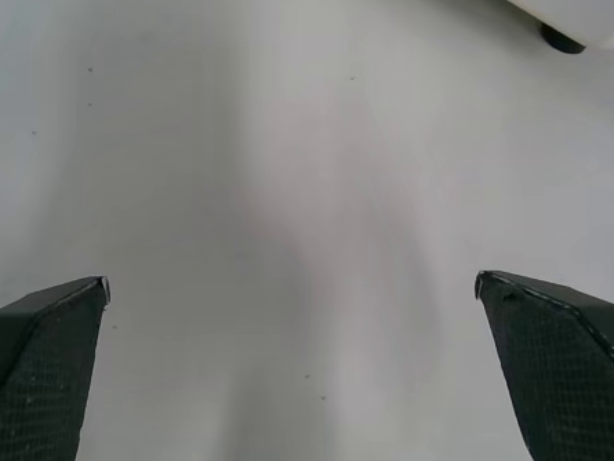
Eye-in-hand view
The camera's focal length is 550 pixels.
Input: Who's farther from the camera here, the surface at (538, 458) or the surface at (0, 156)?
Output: the surface at (0, 156)
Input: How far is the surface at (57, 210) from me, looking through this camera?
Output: It's 130mm away.
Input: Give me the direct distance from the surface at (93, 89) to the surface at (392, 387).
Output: 113mm or so.
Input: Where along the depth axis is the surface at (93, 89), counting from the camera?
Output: That's 149mm.
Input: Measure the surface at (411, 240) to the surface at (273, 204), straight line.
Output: That's roughly 38mm.
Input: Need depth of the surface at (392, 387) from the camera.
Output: I'd say 129mm.
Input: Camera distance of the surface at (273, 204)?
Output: 147mm, roughly.
